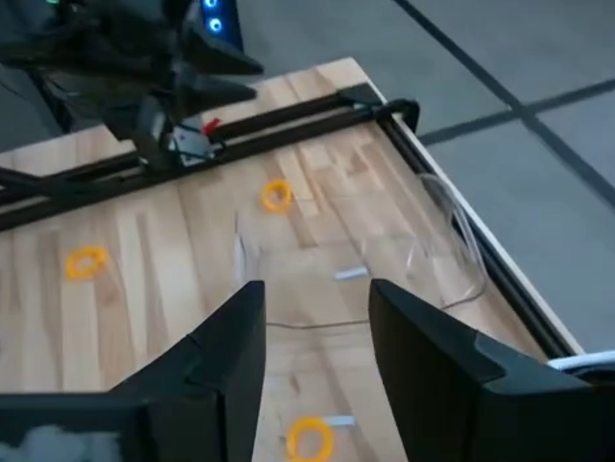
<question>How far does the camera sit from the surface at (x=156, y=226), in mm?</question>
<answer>about 620 mm</answer>
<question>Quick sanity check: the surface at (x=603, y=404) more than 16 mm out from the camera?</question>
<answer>yes</answer>
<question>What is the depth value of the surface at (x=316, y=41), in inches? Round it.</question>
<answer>about 96 in</answer>
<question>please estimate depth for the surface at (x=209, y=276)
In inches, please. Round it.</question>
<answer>about 22 in</answer>
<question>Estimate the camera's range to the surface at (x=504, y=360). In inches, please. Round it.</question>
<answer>about 3 in</answer>
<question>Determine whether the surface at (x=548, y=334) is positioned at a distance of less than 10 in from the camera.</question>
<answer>no</answer>
